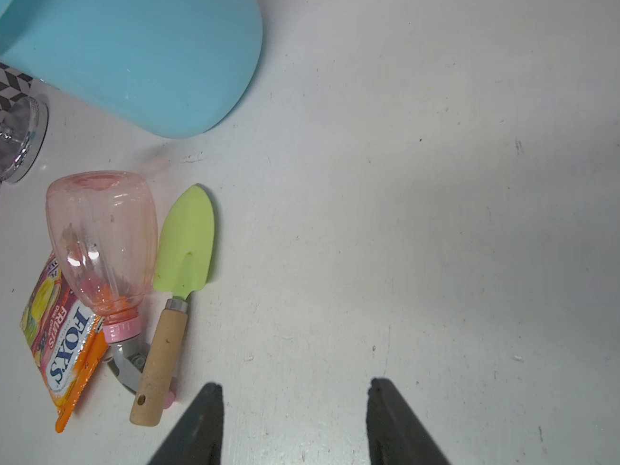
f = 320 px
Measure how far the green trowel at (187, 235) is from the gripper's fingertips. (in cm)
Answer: 20.4 cm
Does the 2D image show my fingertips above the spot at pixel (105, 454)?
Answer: yes
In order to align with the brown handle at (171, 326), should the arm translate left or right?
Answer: left
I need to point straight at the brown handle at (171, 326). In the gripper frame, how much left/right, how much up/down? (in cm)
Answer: 8.1 cm to the left, then 10.8 cm down
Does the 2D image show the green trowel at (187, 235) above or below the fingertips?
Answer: above
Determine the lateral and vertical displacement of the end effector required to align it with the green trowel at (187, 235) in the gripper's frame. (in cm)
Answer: 7.6 cm to the left, then 6.0 cm down
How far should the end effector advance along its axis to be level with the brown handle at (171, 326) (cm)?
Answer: 12.7 cm
